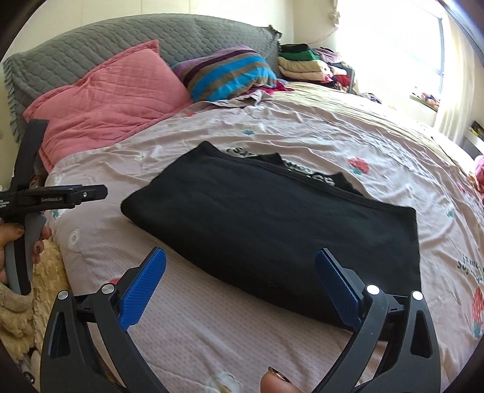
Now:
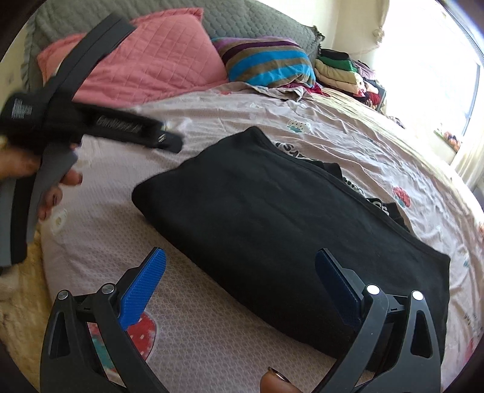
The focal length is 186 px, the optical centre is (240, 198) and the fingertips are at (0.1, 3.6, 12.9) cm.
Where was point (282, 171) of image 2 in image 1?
[225, 171]
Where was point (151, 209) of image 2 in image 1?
[140, 219]
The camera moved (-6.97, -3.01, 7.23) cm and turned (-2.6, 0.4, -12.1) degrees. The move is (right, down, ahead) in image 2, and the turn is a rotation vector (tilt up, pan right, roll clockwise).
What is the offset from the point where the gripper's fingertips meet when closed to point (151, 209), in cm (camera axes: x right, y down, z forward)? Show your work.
In image 1: (140, 219)
Lens distortion: too large to triangulate
Depth: about 15.3 cm
Right of the camera: about -8.0 cm
Down from the camera: about 1.0 cm
Offset = (right, down, depth) - fingertips = (-8.0, 1.0, 15.3) - (0.1, 3.6, 12.9) = (-8.1, -2.6, 2.4) cm
If I closed now, would that point be between the fingertips? no
